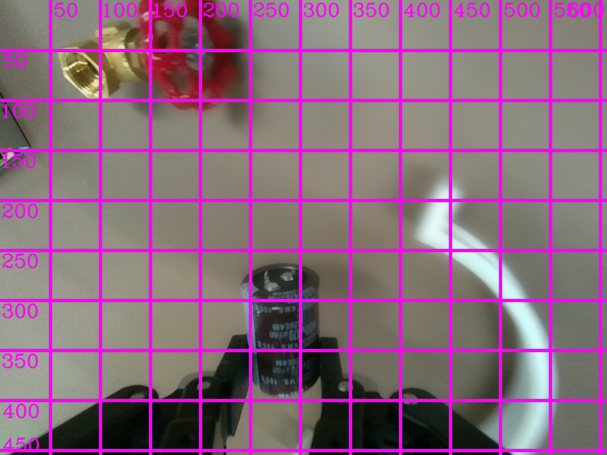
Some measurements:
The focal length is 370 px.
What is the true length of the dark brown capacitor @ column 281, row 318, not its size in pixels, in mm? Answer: approx. 51 mm
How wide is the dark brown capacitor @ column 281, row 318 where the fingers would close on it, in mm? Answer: approx. 28 mm
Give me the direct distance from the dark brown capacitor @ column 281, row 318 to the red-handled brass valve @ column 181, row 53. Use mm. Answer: approx. 105 mm
